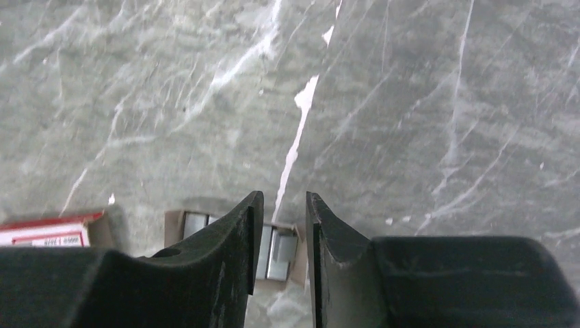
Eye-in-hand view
Operator: How far is the point at (64, 231) from me, looking through this camera? Tell me briefly.
Robot: That's 17.1 cm.
Operator: Tell me how far into the scene the point at (37, 241) sits, measured from the camera. Tell me briefly.
Robot: About 17.2 cm.
Operator: i need the depth for the point at (524, 67)
Tell me briefly.
Robot: The camera is 17.2 cm from the point at (524, 67).
Operator: The point at (411, 91) — depth? Tell me briefly.
Robot: Somewhere near 17.4 cm.
Operator: Looking at this photo, what's the depth of the point at (124, 31)? Tell me briefly.
Robot: I'd say 17.2 cm.
